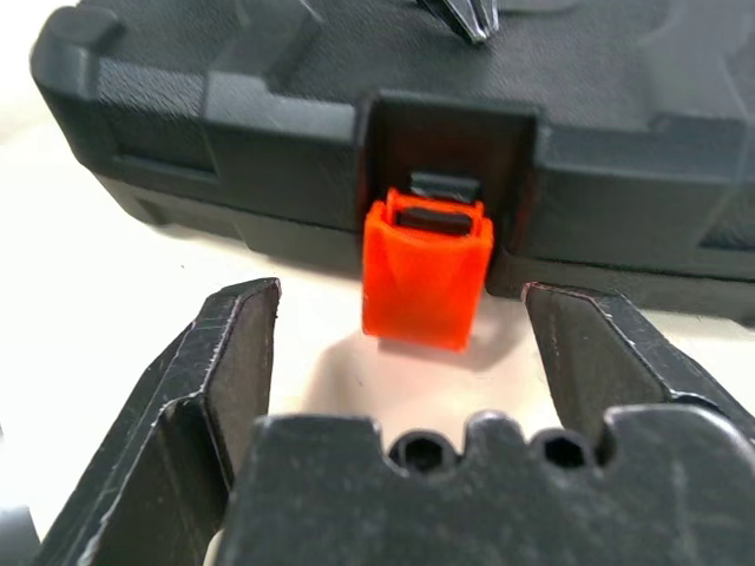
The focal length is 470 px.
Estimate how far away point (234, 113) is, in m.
0.098
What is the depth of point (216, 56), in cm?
10.5
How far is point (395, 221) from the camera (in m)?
0.105
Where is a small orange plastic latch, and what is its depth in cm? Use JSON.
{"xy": [424, 272], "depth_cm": 10.0}
